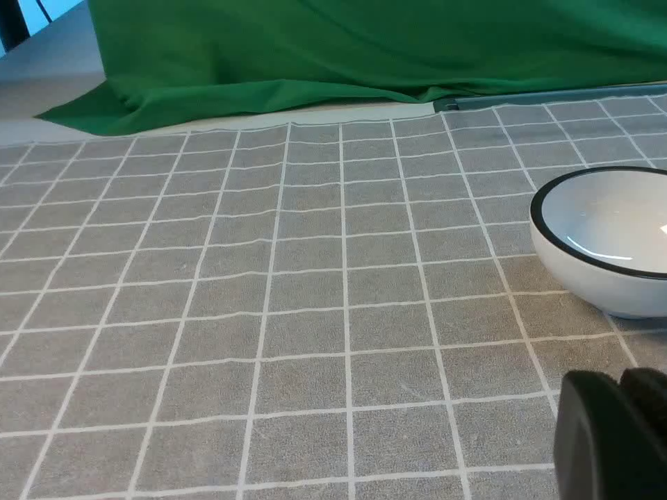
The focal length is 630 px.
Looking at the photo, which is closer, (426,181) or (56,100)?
(426,181)

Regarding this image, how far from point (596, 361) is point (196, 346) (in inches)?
8.23

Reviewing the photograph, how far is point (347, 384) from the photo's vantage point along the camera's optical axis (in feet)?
1.023

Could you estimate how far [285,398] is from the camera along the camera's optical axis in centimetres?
30.8

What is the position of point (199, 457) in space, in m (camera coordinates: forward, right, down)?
(0.284, -0.060, 0.093)

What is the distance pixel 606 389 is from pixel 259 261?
1.040 feet

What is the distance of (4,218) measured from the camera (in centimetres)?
47.8

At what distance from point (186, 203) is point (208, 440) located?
8.89 inches

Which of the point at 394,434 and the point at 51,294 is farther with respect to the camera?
the point at 51,294

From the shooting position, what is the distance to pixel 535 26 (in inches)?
22.90

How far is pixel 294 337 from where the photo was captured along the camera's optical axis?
1.128 feet

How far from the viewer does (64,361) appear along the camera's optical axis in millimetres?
344

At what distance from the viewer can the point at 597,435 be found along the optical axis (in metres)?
0.091

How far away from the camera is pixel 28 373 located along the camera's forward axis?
338 millimetres

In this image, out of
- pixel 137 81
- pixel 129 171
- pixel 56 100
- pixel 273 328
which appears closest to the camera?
pixel 273 328

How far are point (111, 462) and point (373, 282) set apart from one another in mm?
171

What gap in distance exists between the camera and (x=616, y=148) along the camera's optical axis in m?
0.498

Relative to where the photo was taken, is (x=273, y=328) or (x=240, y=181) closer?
(x=273, y=328)

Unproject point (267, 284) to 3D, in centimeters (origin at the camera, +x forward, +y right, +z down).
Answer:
(38.5, -4.0, 2.1)

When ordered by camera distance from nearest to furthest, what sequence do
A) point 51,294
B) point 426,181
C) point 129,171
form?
point 51,294, point 426,181, point 129,171

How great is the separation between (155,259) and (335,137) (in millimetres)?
209

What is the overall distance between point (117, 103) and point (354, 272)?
35.2cm

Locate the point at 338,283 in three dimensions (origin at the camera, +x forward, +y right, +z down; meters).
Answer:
(0.379, 0.003, 0.020)
